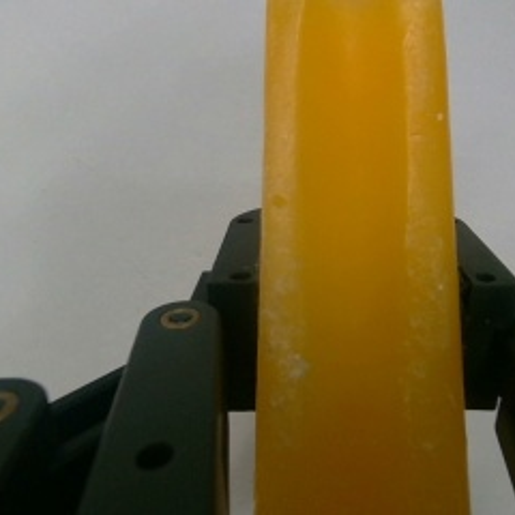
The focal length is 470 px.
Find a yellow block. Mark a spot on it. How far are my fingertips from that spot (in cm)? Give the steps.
Where the fingertips would meet: at (334, 237), depth ≈ 10.8 cm
Yellow block: at (359, 395), depth ≈ 7.0 cm
Ahead = object depth − fingertip depth = 7.0 − 10.8 = -3.8 cm
Right of the fingertips ≈ 0.2 cm
Down from the fingertips ≈ 2.5 cm
Straight-line distance = √(ahead² + right² + down²) = √((-3.8)² + 0.2² + 2.5²) = 4.6 cm
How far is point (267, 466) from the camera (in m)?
0.069
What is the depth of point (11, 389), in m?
0.061
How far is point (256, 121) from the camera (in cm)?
17.9
